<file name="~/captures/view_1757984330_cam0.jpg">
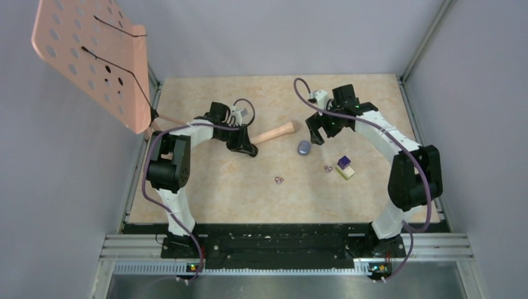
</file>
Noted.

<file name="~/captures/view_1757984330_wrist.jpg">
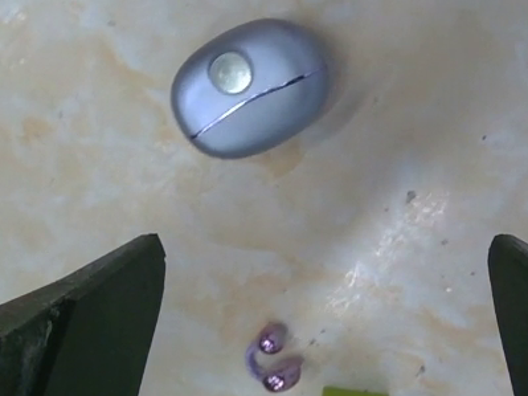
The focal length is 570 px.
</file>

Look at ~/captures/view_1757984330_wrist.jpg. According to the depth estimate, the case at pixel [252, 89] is 21.6 cm from the camera.
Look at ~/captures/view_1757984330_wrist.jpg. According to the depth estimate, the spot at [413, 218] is 24.5 cm from the camera.
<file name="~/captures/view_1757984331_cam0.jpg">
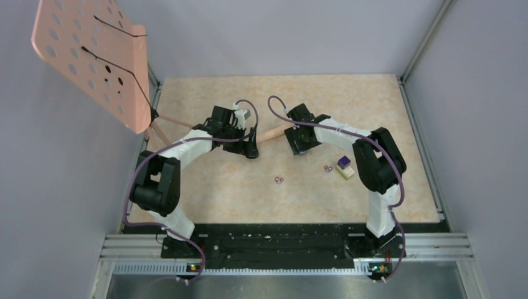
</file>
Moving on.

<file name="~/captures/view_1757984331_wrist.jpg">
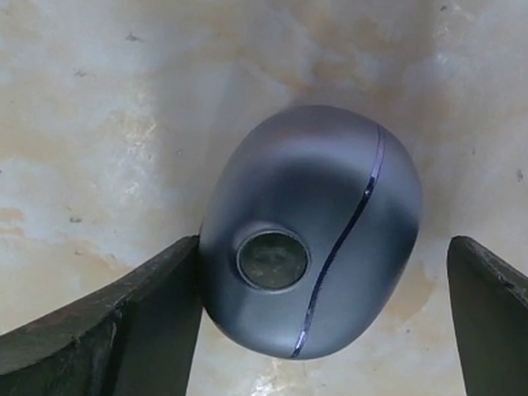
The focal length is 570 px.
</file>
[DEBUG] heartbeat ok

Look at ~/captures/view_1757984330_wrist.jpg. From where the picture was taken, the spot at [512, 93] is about 22.2 cm away.
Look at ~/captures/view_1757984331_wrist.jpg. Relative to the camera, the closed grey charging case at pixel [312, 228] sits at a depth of 11.8 cm.
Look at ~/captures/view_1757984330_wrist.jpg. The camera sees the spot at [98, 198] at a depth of 27.2 cm.
